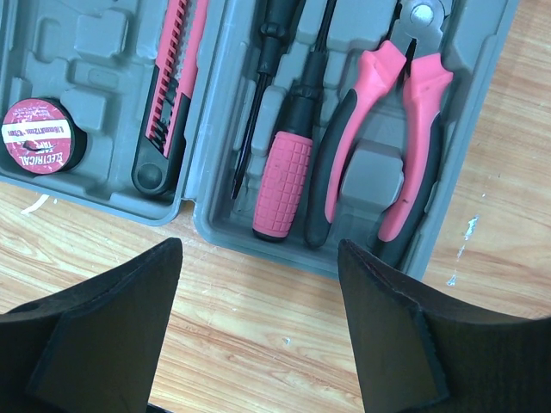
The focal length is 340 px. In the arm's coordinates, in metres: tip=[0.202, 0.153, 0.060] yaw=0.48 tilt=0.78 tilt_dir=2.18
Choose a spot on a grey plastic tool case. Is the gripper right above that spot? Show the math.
Grey plastic tool case: at (83, 53)
Where the gripper would land: (266, 237)
Gap right in the picture ~ -0.103 m
Gap up in the picture ~ 0.097 m
Picture right, in the arm's axes = (cos(yaw), sin(yaw)) = (cos(0.48), sin(0.48)) = (0.887, 0.462)
Picture up, in the arm's axes = (-sin(yaw), cos(yaw)) = (-0.462, 0.887)
Move = gap right * picture right + gap up * picture up = -0.103 * (0.887, 0.462) + 0.097 * (-0.462, 0.887) = (-0.136, 0.038) m
Target = tip + move = (0.202, 0.153) + (-0.136, 0.038) = (0.066, 0.191) m
Length of the move = sqrt((-0.136)**2 + 0.038**2) = 0.141 m
Lined up (within 0.02 m)? 0.141 >= 0.02, so no
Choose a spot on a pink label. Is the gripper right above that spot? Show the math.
Pink label: at (35, 128)
Where the gripper would land: (266, 237)
Gap right in the picture ~ -0.132 m
Gap up in the picture ~ 0.058 m
Picture right, in the arm's axes = (cos(yaw), sin(yaw)) = (cos(0.48), sin(0.48)) = (0.887, 0.462)
Picture up, in the arm's axes = (-sin(yaw), cos(yaw)) = (-0.462, 0.887)
Move = gap right * picture right + gap up * picture up = -0.132 * (0.887, 0.462) + 0.058 * (-0.462, 0.887) = (-0.144, -0.010) m
Target = tip + move = (0.202, 0.153) + (-0.144, -0.010) = (0.058, 0.143) m
Length of the move = sqrt((-0.144)**2 + (-0.010)**2) = 0.144 m
Lined up (within 0.02 m)? 0.144 >= 0.02, so no
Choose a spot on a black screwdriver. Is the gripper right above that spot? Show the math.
Black screwdriver: at (281, 29)
Where the gripper would land: (266, 237)
Gap right in the picture ~ 0.007 m
Gap up in the picture ~ 0.104 m
Picture right, in the arm's axes = (cos(yaw), sin(yaw)) = (cos(0.48), sin(0.48)) = (0.887, 0.462)
Picture up, in the arm's axes = (-sin(yaw), cos(yaw)) = (-0.462, 0.887)
Move = gap right * picture right + gap up * picture up = 0.007 * (0.887, 0.462) + 0.104 * (-0.462, 0.887) = (-0.042, 0.095) m
Target = tip + move = (0.202, 0.153) + (-0.042, 0.095) = (0.160, 0.248) m
Length of the move = sqrt((-0.042)**2 + 0.095**2) = 0.104 m
Lined up (within 0.02 m)? 0.104 >= 0.02, so no
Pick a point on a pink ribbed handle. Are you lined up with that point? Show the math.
Pink ribbed handle: at (286, 169)
Where the gripper would land: (266, 237)
Gap right in the picture ~ 0.010 m
Gap up in the picture ~ 0.034 m
Picture right, in the arm's axes = (cos(yaw), sin(yaw)) = (cos(0.48), sin(0.48)) = (0.887, 0.462)
Picture up, in the arm's axes = (-sin(yaw), cos(yaw)) = (-0.462, 0.887)
Move = gap right * picture right + gap up * picture up = 0.010 * (0.887, 0.462) + 0.034 * (-0.462, 0.887) = (-0.007, 0.035) m
Target = tip + move = (0.202, 0.153) + (-0.007, 0.035) = (0.195, 0.188) m
Length of the move = sqrt((-0.007)**2 + 0.035**2) = 0.036 m
Lined up (within 0.02 m)? 0.036 >= 0.02, so no
